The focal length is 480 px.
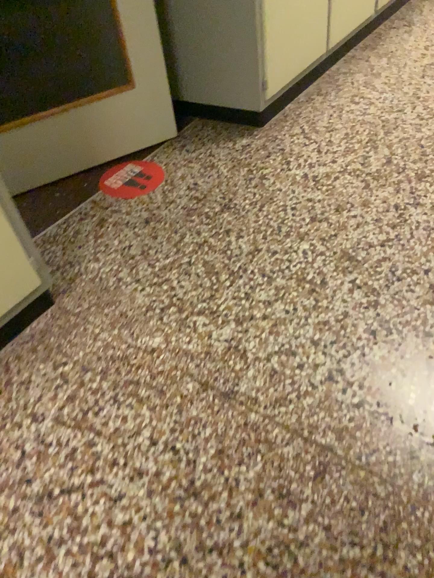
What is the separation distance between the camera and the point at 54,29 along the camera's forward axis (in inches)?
99.1

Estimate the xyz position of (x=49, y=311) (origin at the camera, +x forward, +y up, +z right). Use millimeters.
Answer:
(1623, -97, -564)

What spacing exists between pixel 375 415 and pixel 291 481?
0.93 ft

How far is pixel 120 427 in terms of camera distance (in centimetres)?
130

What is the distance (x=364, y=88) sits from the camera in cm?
256

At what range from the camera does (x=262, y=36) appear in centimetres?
205

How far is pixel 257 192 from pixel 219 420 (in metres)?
1.05

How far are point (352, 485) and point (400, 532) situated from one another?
0.13 m

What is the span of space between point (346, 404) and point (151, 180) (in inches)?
51.8

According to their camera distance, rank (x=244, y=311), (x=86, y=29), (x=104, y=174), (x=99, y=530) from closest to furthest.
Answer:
(x=99, y=530)
(x=244, y=311)
(x=104, y=174)
(x=86, y=29)

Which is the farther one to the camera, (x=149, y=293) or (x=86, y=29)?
(x=86, y=29)

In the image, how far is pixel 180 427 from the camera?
4.20 ft

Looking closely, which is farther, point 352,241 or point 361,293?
point 352,241

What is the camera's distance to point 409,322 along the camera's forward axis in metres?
1.45

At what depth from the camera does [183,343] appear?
1479 millimetres

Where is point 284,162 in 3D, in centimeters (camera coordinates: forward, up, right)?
(213, 54, 31)

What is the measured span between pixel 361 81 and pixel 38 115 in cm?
171

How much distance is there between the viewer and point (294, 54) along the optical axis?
2.31 m

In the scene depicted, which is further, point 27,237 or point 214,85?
point 214,85

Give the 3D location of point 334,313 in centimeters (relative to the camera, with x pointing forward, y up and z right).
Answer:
(150, -10, 37)

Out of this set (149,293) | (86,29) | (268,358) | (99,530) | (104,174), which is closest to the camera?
(99,530)

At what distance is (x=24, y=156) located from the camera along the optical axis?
2057mm

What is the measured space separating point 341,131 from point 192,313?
4.21 ft
